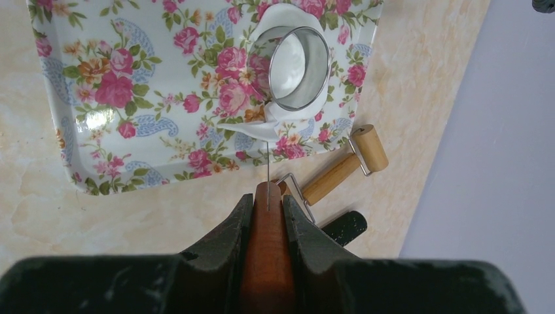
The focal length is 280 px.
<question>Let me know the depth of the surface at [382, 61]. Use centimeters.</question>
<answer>36.5cm</answer>
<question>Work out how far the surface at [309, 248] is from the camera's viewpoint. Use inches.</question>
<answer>3.0in</answer>
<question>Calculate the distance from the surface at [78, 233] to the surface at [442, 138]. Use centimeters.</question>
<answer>62.8cm</answer>
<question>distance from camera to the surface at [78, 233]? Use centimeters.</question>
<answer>23.2cm</answer>
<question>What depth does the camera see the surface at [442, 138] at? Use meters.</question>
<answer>0.584m</answer>
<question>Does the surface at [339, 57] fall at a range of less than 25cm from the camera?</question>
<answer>No</answer>
